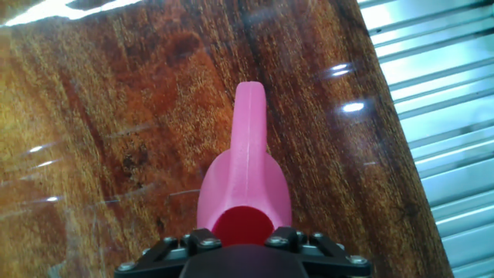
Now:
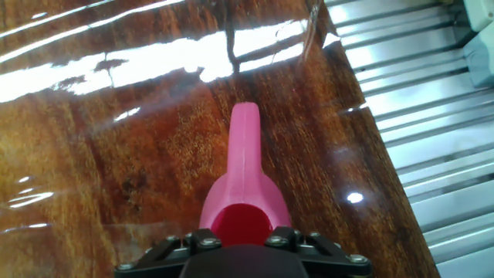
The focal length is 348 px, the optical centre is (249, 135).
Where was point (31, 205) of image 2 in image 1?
[31, 184]
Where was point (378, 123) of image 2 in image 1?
[393, 92]
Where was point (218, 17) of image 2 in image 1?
out of view
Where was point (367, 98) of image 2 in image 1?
[382, 64]
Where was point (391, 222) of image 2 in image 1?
[399, 198]
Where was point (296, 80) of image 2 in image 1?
[305, 45]
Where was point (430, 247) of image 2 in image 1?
[438, 222]
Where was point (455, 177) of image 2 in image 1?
[470, 151]
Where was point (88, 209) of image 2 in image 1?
[90, 187]
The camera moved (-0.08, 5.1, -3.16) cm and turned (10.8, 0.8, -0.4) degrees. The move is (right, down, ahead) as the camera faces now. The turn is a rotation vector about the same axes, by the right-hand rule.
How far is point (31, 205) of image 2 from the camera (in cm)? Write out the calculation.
In image 1: (31, 184)
Lens distortion: small
Corrected for the turn = (31, 184) rotated by (-10.8, -0.8, 0.4) degrees = (13, 253)
Disparity in y = 253 - 205 = 48 px
Pixels from centre = 253 - 135 = 118 px
Depth = (focal length * move down - pixels from centre * move ahead) / disparity = (348 * 5.1 - 118 * (-3.16)) / 48 = (1774.8 - (-372.88)) / 48 = 2147.68 / 48 = 44.7 cm
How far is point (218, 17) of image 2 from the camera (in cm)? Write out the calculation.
In image 1: out of view, so can't triangulate
Depth ~ 54.2 cm
